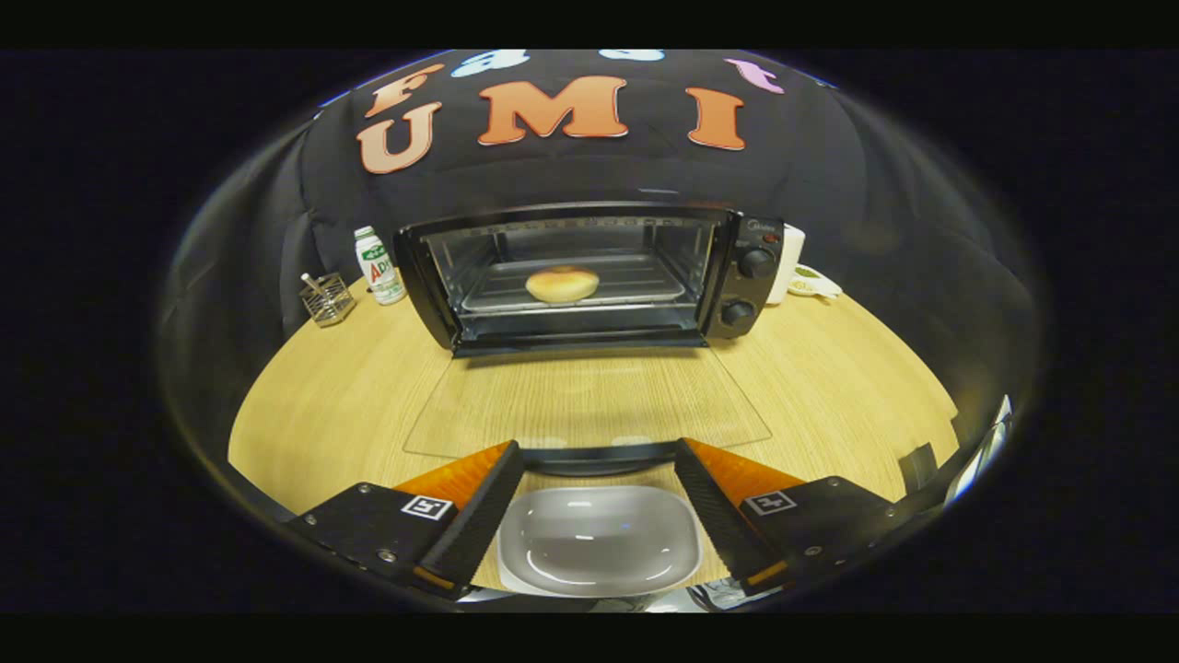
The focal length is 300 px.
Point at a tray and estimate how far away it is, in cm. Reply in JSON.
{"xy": [645, 281], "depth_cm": 35.3}
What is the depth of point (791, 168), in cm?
58.7
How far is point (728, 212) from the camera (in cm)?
23.0
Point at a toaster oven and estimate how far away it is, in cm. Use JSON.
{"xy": [751, 276], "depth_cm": 26.1}
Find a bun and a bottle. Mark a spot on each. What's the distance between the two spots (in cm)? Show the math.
Bun: at (562, 284), depth ≈ 29.4 cm
Bottle: at (379, 267), depth ≈ 44.8 cm
Offset across the image ≈ 39.4 cm
Depth offset = 44.8 − 29.4 = 15.4 cm
Straight-line distance = √(offset across the image² + depth offset²) = √(39.4² + 15.4²) = 42.3 cm
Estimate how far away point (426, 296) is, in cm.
26.9
